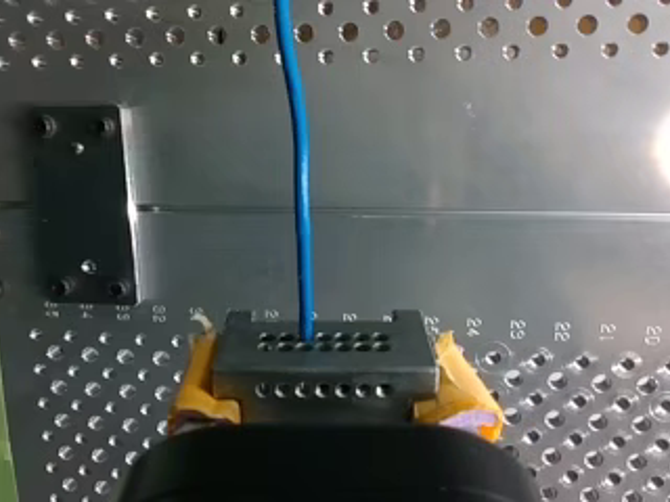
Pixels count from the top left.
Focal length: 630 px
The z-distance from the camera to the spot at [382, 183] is 29.6 centimeters.
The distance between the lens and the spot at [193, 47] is 29.2 centimeters.
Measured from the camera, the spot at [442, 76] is 28.3 centimeters away.
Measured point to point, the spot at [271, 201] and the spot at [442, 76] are 9.7 centimeters apart.
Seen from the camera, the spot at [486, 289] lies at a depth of 30.1 centimeters.
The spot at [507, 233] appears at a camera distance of 29.4 centimeters.
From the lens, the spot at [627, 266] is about 29.1 centimeters away.
